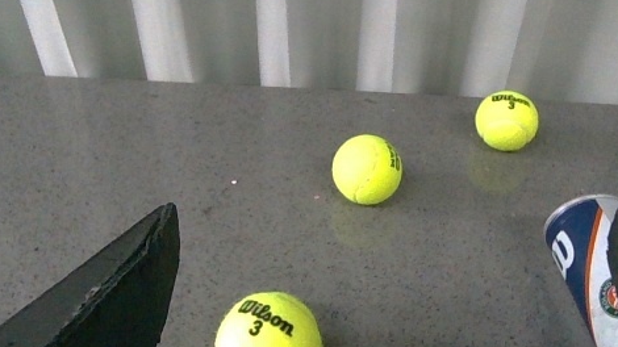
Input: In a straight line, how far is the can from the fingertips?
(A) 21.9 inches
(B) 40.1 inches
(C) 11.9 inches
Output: (C)
